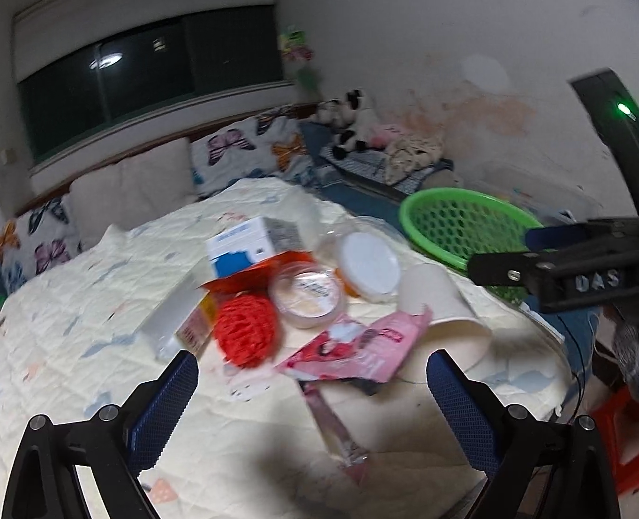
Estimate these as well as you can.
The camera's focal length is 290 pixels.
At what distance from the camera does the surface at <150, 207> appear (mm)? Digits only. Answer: 1021
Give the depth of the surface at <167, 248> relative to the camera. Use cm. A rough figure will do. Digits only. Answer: 45
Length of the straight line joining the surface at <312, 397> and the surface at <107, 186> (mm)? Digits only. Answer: 1224
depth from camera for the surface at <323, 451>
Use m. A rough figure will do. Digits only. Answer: 0.17
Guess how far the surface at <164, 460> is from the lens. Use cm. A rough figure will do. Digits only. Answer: 16
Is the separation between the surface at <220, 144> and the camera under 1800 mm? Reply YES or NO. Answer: YES
